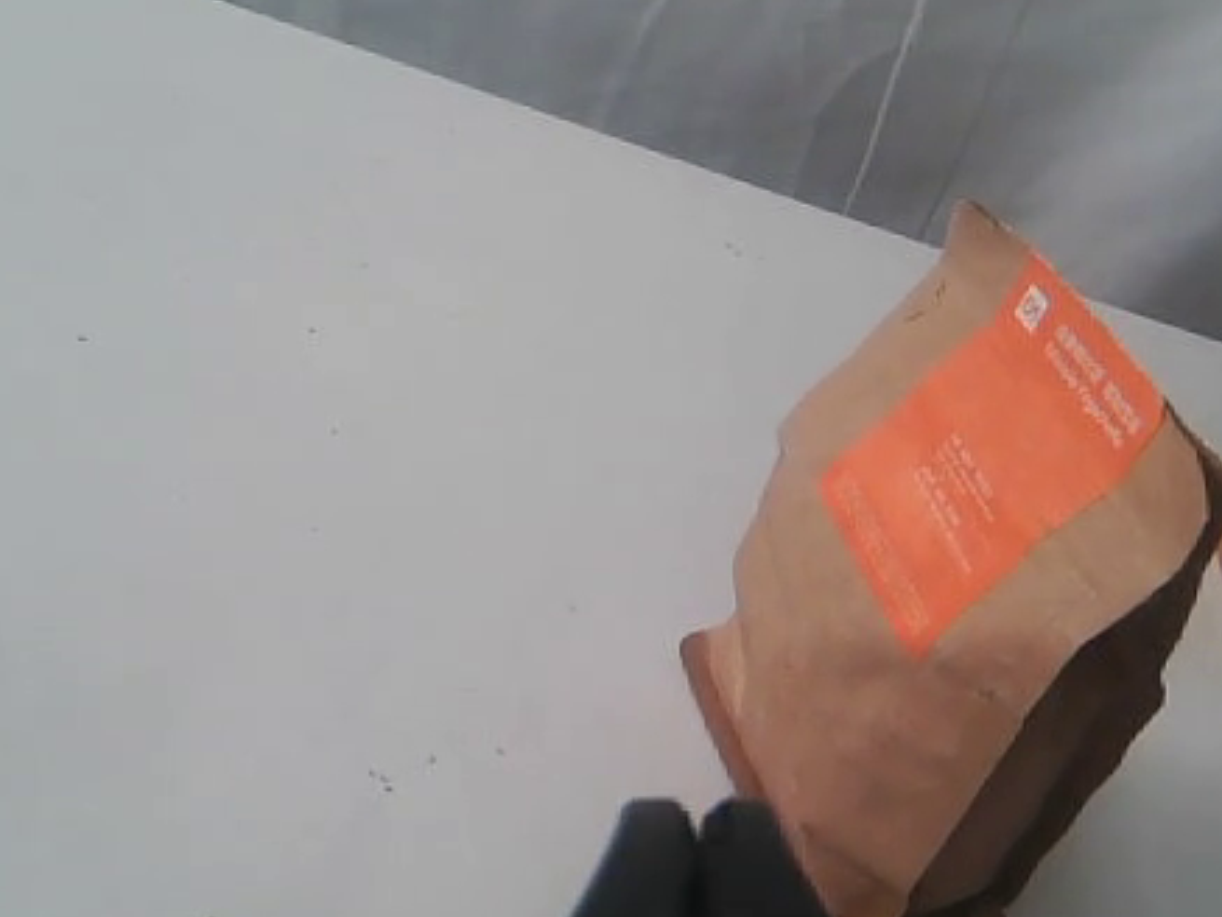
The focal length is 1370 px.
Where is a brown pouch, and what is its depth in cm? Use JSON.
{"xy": [963, 599], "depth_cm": 33.0}
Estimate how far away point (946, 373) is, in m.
0.361
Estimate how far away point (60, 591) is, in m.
0.393
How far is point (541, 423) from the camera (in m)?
0.530
